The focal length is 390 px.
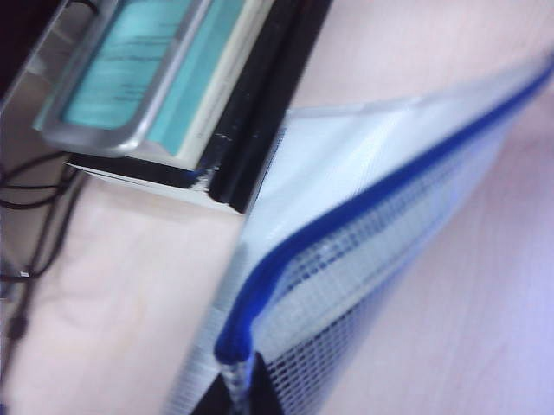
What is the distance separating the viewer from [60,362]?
389mm

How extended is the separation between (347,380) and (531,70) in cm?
28.2

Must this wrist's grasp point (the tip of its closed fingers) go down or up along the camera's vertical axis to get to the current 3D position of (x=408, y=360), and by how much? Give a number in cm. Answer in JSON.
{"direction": "down", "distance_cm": 6.6}

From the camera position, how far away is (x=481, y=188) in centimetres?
29.7

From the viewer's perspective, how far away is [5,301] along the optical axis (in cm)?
44.3

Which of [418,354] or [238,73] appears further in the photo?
[238,73]

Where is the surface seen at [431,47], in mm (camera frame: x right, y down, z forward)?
(135, -149, 364)

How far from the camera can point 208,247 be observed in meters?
0.374

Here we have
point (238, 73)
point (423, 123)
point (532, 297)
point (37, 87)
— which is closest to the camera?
point (532, 297)

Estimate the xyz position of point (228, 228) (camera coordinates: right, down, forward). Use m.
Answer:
(-0.053, 0.019, 0.373)

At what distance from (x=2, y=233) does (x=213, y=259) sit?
0.830 ft

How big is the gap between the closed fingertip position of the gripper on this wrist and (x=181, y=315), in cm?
28.0

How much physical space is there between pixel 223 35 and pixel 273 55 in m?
0.052

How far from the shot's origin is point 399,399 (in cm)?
26.4

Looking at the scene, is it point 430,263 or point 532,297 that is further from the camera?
point 430,263

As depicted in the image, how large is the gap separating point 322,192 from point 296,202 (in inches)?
0.98

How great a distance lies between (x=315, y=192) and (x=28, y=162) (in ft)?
1.068

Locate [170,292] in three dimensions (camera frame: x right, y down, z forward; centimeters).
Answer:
(-10.7, 7.9, 37.0)

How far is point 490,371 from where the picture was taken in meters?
0.251

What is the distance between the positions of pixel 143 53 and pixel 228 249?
7.86 inches

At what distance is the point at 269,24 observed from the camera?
391mm

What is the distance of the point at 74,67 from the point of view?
400mm

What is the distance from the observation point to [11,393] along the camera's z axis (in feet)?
1.306

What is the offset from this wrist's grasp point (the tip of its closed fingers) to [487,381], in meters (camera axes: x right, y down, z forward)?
(0.138, 0.072, 0.154)

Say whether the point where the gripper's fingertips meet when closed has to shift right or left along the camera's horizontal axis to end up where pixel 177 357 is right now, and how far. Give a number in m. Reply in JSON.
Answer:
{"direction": "left", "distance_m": 0.084}

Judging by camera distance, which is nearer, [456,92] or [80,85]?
[456,92]

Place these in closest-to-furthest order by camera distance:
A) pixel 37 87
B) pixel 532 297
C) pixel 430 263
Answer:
pixel 532 297 → pixel 430 263 → pixel 37 87
